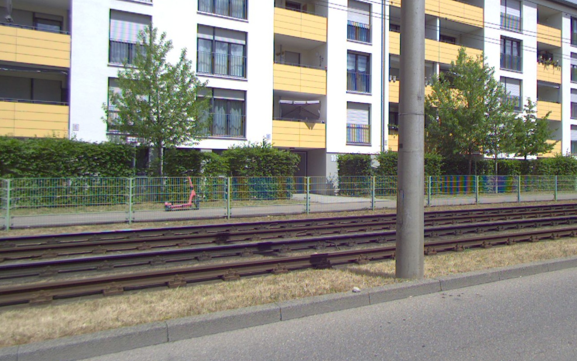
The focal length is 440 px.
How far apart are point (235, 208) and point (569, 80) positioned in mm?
31055

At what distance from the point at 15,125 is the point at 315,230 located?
44.4 feet

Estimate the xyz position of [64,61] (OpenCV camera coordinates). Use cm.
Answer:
(-881, -454, 1836)

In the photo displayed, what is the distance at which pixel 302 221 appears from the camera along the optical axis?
1223cm

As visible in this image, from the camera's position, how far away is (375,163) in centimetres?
2168

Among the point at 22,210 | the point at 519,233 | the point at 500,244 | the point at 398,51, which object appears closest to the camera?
the point at 398,51

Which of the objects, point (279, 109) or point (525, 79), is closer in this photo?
point (279, 109)

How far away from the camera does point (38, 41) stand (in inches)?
706

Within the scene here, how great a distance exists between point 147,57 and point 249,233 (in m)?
9.79

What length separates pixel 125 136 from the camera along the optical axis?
16584 millimetres

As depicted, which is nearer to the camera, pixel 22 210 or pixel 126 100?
pixel 22 210

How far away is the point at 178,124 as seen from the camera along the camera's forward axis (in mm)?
17127

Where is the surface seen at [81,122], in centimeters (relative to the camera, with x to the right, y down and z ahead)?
(-825, -225, 1867)

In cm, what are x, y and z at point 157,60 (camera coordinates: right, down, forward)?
(-476, -427, 1669)

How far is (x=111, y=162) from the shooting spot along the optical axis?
1624 cm

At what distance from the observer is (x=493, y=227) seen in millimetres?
10808

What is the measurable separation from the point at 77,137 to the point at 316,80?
1134 cm

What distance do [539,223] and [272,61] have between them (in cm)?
1460

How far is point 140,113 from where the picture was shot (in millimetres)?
17941

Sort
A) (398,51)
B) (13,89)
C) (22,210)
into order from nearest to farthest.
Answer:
1. (398,51)
2. (22,210)
3. (13,89)

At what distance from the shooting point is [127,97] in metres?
15.8

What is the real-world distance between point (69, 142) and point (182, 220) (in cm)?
642
